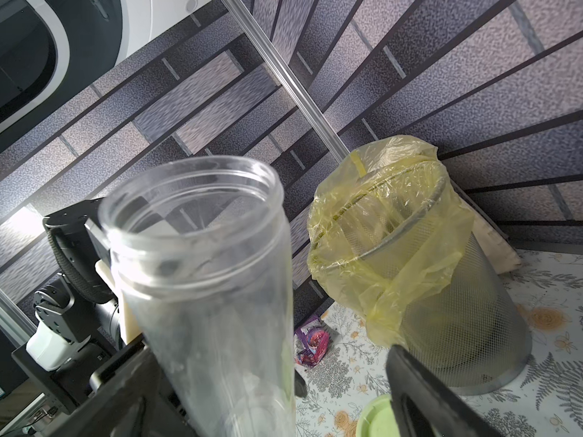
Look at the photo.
TCP to the lime-green lid near column 377, row 424, side/vertical/depth components? A rough figure will do.
Right 12 centimetres; down 23 centimetres; forward 9 centimetres.

